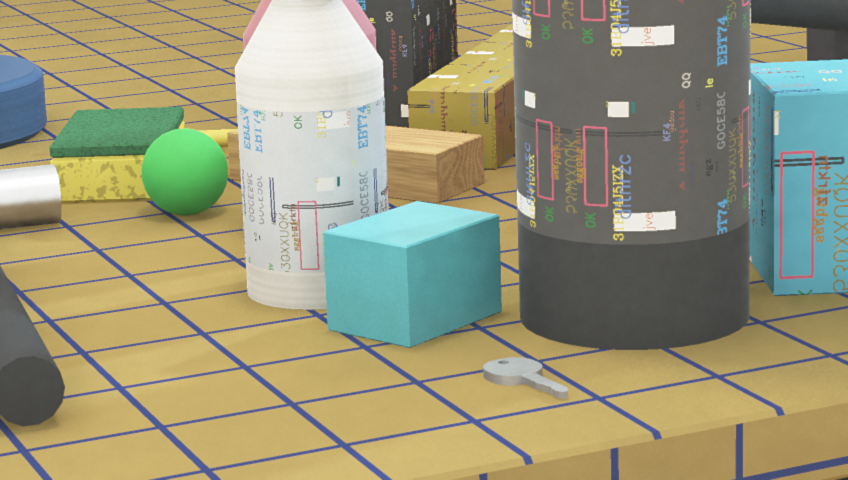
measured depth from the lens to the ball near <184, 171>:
1.039 m.
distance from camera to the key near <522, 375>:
0.808 m.
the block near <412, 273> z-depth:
0.848 m.
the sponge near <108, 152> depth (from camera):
1.083 m.
